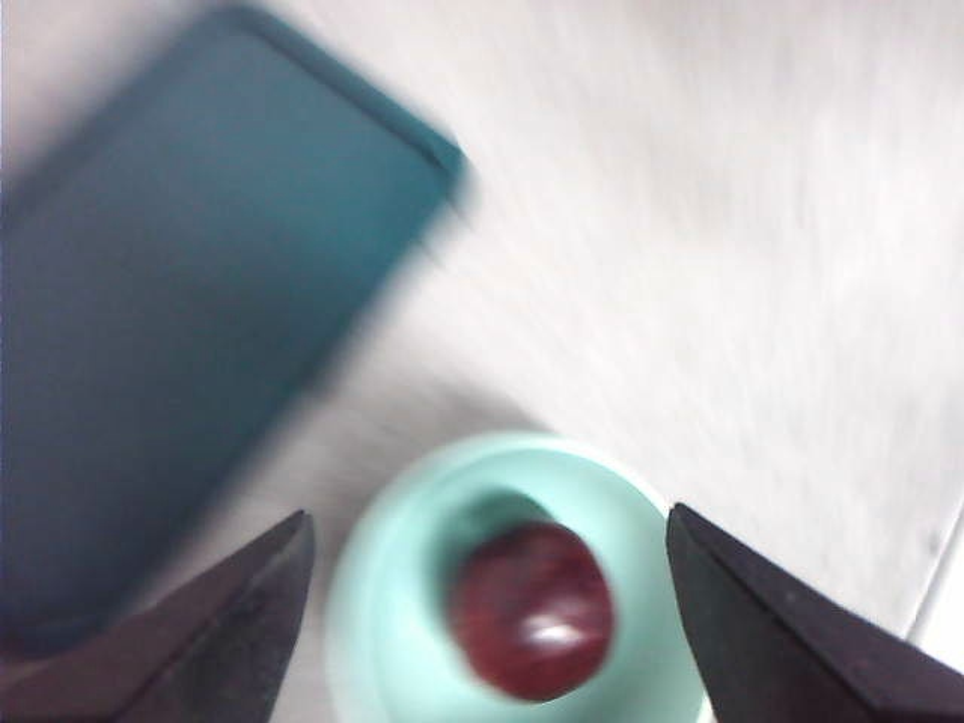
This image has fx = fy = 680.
the red apple lateral side vs the fingertips: right
tool tip to the red apple along axis: 8 centimeters
the red apple vertical offset from gripper line, tool frame: 8 centimeters down
